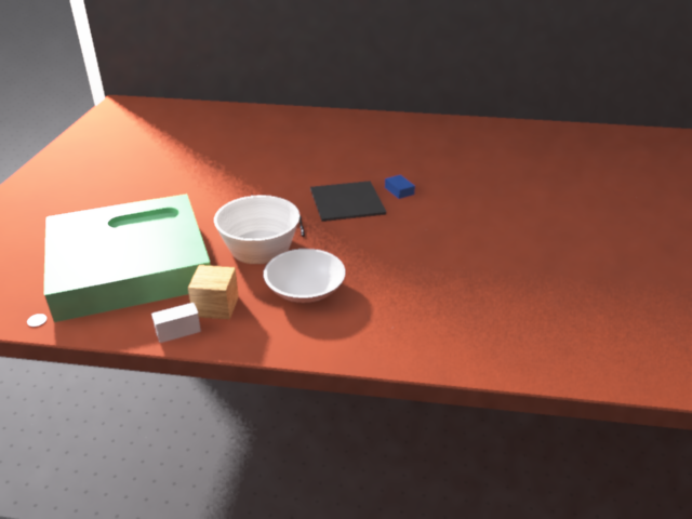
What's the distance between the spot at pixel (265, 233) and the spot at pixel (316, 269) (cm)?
12.8
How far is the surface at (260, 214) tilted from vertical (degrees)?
19
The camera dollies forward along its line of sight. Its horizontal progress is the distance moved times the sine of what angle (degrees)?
54
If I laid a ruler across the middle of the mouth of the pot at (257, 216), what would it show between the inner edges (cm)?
11.4
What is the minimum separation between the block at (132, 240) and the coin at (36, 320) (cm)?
0.8
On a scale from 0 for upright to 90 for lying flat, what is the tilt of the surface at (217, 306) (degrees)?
0
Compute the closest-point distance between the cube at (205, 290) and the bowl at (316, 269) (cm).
3.5
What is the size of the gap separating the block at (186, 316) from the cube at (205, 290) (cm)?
0.8
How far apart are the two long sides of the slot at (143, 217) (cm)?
3.7
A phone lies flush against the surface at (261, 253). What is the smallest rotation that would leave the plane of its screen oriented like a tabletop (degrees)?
71
